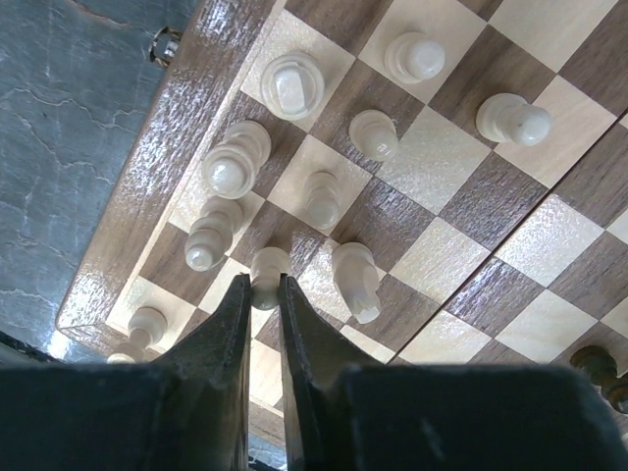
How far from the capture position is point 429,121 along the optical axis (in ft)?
0.513

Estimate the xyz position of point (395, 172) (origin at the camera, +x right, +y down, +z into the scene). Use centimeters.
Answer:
(3.0, -2.4, 16.4)

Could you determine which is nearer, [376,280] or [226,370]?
[226,370]

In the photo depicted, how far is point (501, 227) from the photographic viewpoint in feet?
0.565

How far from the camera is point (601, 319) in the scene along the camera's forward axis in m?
0.190

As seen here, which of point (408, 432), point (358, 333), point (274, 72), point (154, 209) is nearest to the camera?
point (408, 432)

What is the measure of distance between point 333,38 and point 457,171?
6.6 centimetres

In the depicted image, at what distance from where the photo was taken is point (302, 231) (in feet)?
0.568

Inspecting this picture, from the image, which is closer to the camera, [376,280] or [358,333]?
[376,280]

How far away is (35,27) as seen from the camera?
0.535 ft

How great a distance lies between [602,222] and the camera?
0.172 metres

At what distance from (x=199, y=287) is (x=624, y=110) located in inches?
6.79

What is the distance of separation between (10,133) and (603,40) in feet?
0.773

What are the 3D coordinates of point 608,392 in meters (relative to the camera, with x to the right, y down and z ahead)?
(0.117, 0.063, 0.179)

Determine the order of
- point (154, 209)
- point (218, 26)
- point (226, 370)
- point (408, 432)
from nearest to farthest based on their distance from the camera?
point (408, 432), point (226, 370), point (218, 26), point (154, 209)

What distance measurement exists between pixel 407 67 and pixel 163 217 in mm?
108

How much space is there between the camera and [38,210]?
195 mm

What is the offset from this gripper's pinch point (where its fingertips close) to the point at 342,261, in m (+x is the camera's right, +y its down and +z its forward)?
(0.028, -0.008, 0.016)

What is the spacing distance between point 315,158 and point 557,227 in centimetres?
9.8

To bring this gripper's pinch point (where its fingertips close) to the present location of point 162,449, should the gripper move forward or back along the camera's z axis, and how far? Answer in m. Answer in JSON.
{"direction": "back", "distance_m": 0.113}

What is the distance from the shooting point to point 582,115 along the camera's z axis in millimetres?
156

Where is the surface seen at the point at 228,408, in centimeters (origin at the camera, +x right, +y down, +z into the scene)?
(-1.2, 2.3, 5.6)

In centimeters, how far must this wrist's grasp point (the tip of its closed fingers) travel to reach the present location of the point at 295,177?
4.4

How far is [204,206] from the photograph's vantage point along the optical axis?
0.166m

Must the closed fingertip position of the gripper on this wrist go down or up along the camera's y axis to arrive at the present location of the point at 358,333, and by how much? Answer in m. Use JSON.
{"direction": "down", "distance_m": 0.026}

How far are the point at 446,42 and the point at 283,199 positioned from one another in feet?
0.259

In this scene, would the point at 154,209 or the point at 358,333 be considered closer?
the point at 154,209
